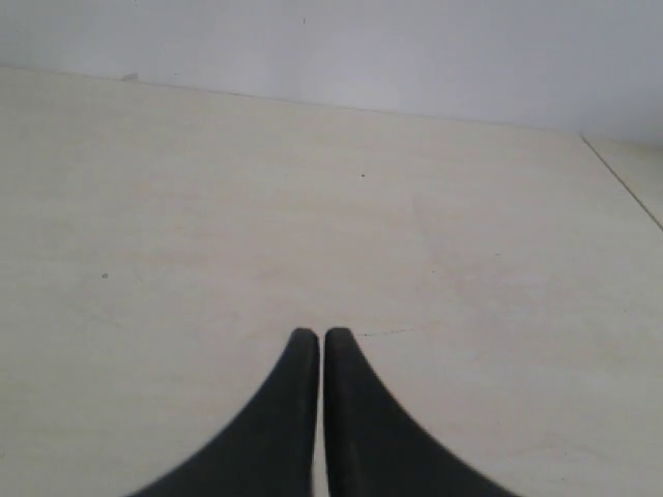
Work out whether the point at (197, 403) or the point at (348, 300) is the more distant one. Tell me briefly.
The point at (348, 300) is the more distant one.
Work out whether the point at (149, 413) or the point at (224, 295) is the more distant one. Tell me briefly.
The point at (224, 295) is the more distant one.
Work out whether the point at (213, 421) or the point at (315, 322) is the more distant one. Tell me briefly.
The point at (315, 322) is the more distant one.
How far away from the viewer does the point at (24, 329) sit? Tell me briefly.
321 mm.
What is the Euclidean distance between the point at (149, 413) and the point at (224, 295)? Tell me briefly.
Around 100 mm, point to point.
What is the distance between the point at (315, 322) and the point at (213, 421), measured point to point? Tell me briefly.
I get 98 mm.
